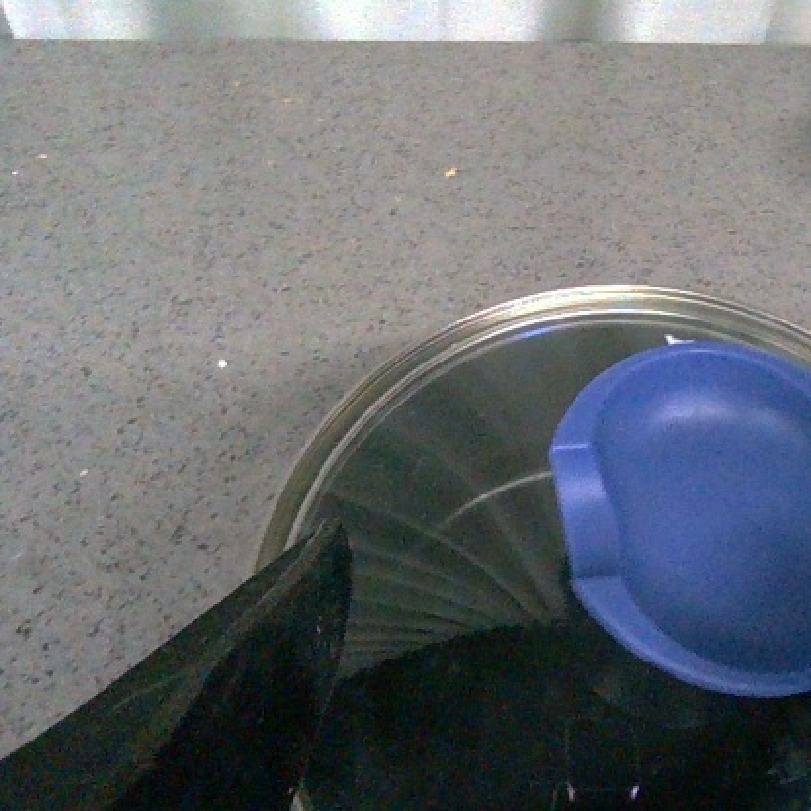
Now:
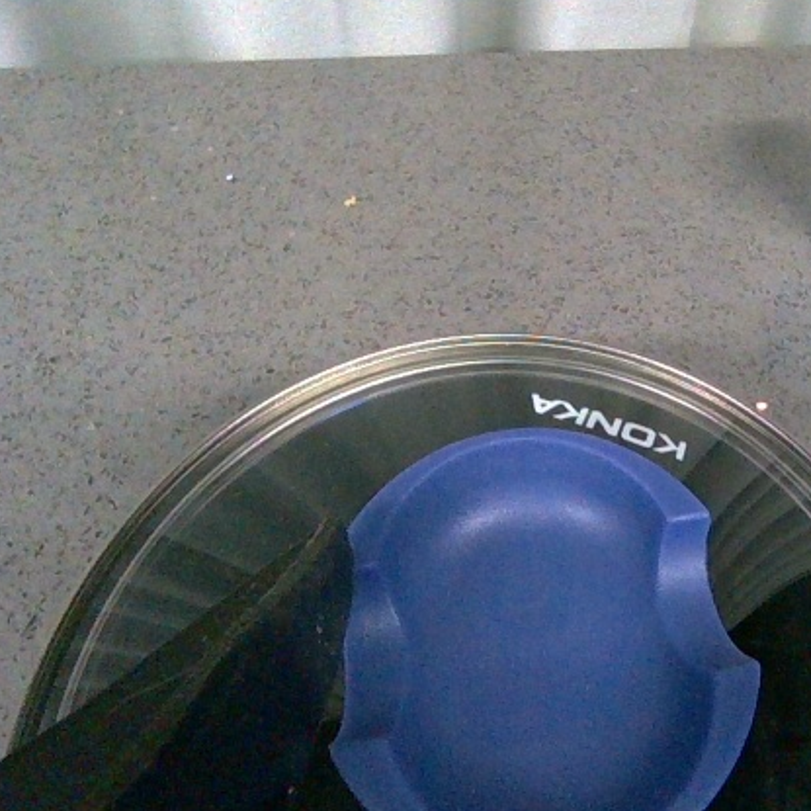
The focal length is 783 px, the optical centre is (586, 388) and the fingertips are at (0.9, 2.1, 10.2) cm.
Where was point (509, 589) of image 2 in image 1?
[693, 471]
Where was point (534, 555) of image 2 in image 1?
[711, 446]
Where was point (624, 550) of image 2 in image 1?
[787, 444]
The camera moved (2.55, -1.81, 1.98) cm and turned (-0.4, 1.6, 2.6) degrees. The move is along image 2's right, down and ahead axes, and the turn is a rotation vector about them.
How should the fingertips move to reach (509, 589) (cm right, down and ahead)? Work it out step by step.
In image 1: (693, 471)
Lens distortion: small
Without the rotation = (693, 471) rotated by (0.4, -1.6, -2.6) degrees = (674, 461)
Shift in x = 674 - 509 = 165 px
Pixels from centre = 674 - 586 = 88 px
Depth = (focal length * move right - pixels from centre * move ahead) / shift = (783 * 2.55 - 88 * 1.98) / 165 = (1996.65 - 174.24) / 165 = 1822.41 / 165 = 11.0 cm
Right of the camera = (x - centre x) * depth / focal length = (509 - 586) * 11.0 / 783 = -1.1 cm
Down from the camera = (y - centre y) * depth / focal length = (589 - 388) * 11.0 / 783 = 2.8 cm
Offset = (right, down, depth) - fingertips = (-1.1, 2.8, 11.0) - (0.9, 2.1, 10.2) = (-2.0, 0.7, 0.8) cm
Between the fingers? maybe
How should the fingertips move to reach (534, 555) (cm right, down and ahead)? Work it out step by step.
In image 1: (711, 446)
Lens distortion: small
Without the rotation = (711, 446) rotated by (0.4, -1.6, -2.6) degrees = (691, 435)
Shift in x = 691 - 534 = 157 px
Pixels from centre = 691 - 586 = 105 px
Depth = (focal length * move right - pixels from centre * move ahead) / shift = (783 * 2.55 - 105 * 1.98) / 157 = (1996.65 - 207.9) / 157 = 1788.75 / 157 = 11.4 cm
Right of the camera = (x - centre x) * depth / focal length = (534 - 586) * 11.4 / 783 = -0.8 cm
Down from the camera = (y - centre y) * depth / focal length = (555 - 388) * 11.4 / 783 = 2.4 cm
Offset = (right, down, depth) - fingertips = (-0.8, 2.4, 11.4) - (0.9, 2.1, 10.2) = (-1.7, 0.3, 1.2) cm
Between the fingers? maybe
